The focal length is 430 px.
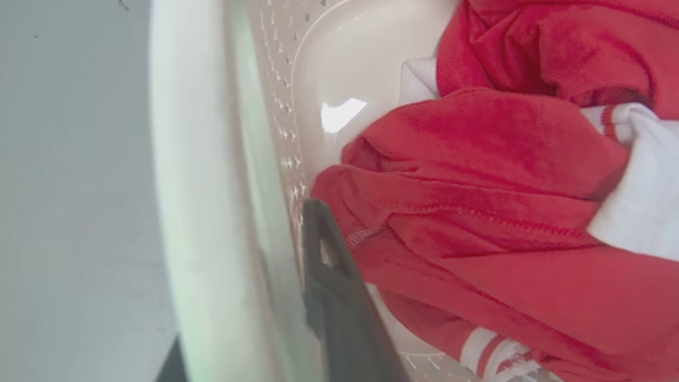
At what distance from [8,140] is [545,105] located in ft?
1.363

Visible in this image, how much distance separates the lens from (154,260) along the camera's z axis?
13.91 inches

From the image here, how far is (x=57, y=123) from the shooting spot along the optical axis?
1.155 feet

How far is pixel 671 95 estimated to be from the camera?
0.681 ft

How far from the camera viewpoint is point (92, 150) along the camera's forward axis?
1.162 ft

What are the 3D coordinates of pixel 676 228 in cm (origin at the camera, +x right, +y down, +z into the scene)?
(15.8, 1.8, 21.1)

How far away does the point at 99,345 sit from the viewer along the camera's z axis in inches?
13.78

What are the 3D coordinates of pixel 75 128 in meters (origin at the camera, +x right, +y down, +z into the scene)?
(-0.234, -0.056, 0.353)

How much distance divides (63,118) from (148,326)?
199 millimetres

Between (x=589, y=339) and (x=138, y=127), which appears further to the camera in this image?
(x=138, y=127)

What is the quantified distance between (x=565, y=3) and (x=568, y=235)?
0.379 feet

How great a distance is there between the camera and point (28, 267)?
1.135 ft

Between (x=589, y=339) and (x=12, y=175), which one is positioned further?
(x=12, y=175)

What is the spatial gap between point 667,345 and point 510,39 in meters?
0.170

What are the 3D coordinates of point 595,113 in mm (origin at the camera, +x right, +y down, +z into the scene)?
(121, -37, 211)

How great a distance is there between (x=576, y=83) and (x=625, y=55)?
26 millimetres

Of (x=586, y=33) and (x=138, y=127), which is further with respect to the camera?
(x=138, y=127)

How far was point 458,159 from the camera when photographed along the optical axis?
216 mm

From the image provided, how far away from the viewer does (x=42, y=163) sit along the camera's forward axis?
1.146ft

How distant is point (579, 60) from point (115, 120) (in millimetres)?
344

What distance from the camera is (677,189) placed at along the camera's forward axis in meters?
0.208
